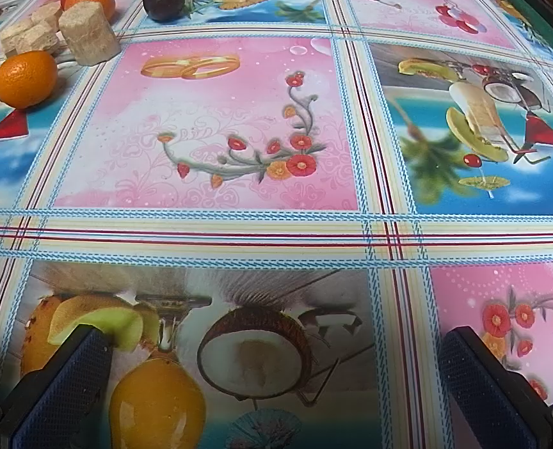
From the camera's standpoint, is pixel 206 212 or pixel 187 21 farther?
pixel 187 21

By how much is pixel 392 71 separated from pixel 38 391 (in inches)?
8.14

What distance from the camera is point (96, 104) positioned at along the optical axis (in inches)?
6.97

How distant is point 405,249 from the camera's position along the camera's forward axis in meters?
0.13

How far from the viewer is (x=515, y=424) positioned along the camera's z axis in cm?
6.4

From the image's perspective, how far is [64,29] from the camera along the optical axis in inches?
6.83

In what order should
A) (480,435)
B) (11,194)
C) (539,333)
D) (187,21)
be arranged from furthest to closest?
(187,21) → (11,194) → (539,333) → (480,435)

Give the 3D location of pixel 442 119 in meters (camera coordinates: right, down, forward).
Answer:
(0.080, -0.050, 0.173)

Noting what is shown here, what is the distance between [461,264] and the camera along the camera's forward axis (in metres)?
0.13

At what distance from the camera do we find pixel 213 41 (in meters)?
0.21

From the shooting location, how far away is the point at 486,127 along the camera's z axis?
17.2 cm

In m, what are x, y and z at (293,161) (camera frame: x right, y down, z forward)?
(0.007, -0.025, 0.155)

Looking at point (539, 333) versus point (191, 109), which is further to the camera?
point (191, 109)

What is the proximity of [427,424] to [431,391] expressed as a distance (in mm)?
10

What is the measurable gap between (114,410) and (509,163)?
18.5 cm

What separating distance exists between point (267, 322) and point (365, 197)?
0.199ft

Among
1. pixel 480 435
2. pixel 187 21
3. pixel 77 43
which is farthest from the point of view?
pixel 187 21

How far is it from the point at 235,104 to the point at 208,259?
0.267 feet

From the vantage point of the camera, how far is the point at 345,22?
22.8cm

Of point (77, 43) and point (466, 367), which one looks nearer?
point (466, 367)

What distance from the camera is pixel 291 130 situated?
16.5 cm

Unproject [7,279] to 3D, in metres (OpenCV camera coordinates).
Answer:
(-0.100, 0.021, 0.121)

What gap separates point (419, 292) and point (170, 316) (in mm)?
80
